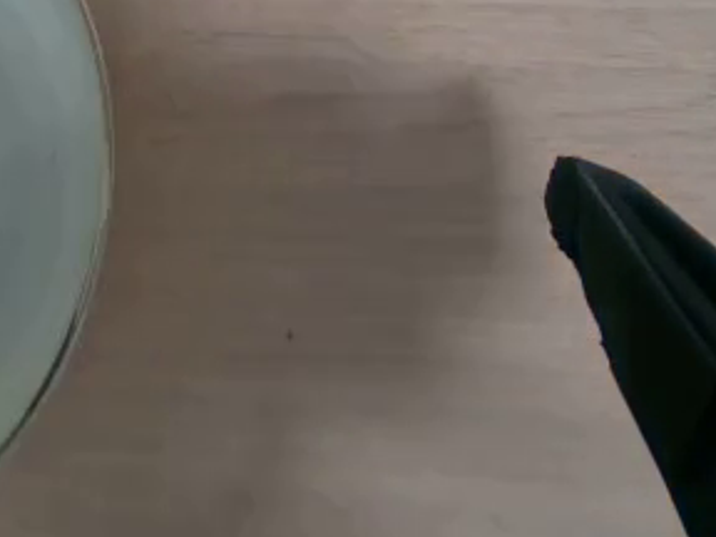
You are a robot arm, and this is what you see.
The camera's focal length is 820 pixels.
- Please tell me the depth of pixel (212, 438) as seen from the camera. [metres] Reply in plain English.
- It's 0.135 m away.
- Please tell me the depth of pixel (222, 349) as seen from the camera. [metres] Reply in plain English.
- It's 0.135 m away.
- Please tell me the depth of pixel (702, 172) as seen from the camera. [metres] Reply in plain English.
- It's 0.147 m away.
- Please tell me the depth of pixel (495, 85) as seen from the camera. [metres] Reply in plain English.
- It's 0.145 m away.
